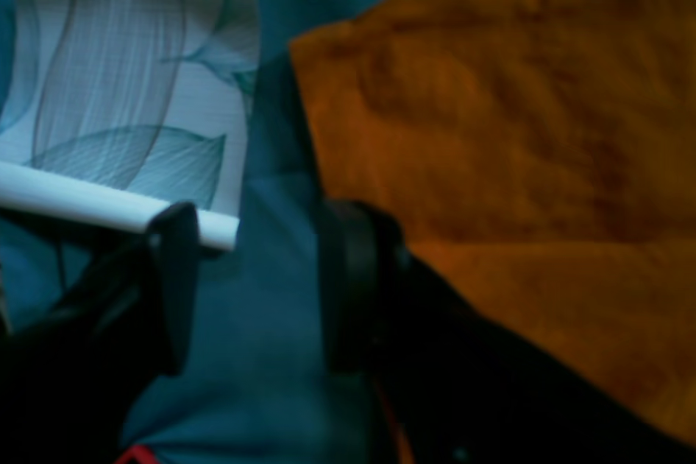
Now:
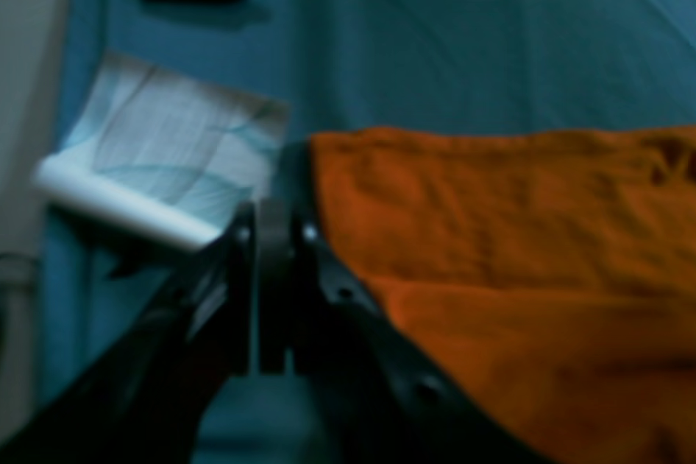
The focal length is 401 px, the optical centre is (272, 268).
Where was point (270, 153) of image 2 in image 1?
[243, 79]
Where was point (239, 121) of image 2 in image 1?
[196, 40]
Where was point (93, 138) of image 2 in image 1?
[29, 111]
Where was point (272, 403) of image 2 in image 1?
[279, 413]
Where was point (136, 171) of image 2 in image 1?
[83, 144]
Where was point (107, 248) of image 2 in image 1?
[74, 244]
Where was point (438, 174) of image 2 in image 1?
[518, 54]
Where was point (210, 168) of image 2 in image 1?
[169, 119]
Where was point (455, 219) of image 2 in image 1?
[548, 131]
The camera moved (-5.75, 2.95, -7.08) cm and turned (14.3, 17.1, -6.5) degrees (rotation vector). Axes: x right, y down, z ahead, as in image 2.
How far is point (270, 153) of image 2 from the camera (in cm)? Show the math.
In image 1: (243, 79)
Lens distortion: small
With the camera's turn undone = (243, 79) rotated by (-14.3, -17.1, 6.5) degrees = (140, 175)
Shift in x = 140 − 270 = -130 px
Pixels from centre = 140 − 272 = -132 px
Depth = (focal length × move right − pixels from centre × move ahead) ÷ shift = (401 × (-5.75) − (-132) × (-7.08)) ÷ (-130) = (-2305.75 − 934.56) ÷ (-130) = -3240.31 ÷ (-130) = 24.9 cm
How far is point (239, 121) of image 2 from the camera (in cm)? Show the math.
In image 1: (196, 40)
Lens distortion: small
With the camera's turn undone = (196, 40) rotated by (-14.3, -17.1, 6.5) degrees = (98, 131)
Shift in x = 98 − 239 = -141 px
Pixels from centre = 98 − 272 = -174 px
Depth = (focal length × move right − pixels from centre × move ahead) ÷ shift = (401 × (-5.75) − (-174) × (-7.08)) ÷ (-141) = (-2305.75 − 1231.92) ÷ (-141) = -3537.67 ÷ (-141) = 25.1 cm
